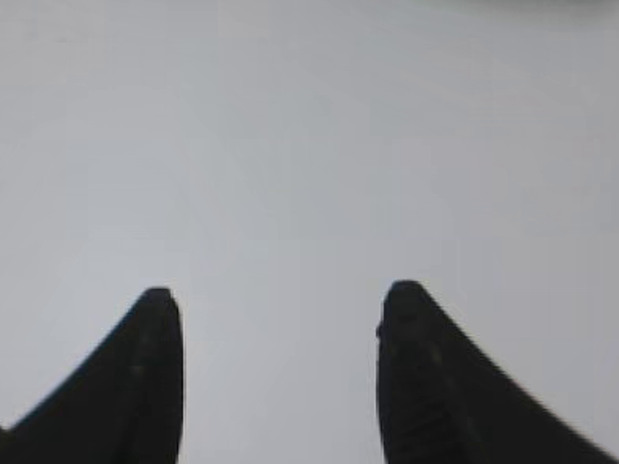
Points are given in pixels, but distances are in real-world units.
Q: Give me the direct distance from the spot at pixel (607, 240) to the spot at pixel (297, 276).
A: Approx. 15.9 cm
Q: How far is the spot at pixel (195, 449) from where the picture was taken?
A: Approx. 33.6 cm
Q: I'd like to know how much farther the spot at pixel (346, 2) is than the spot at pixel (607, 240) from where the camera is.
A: Approx. 8.8 cm
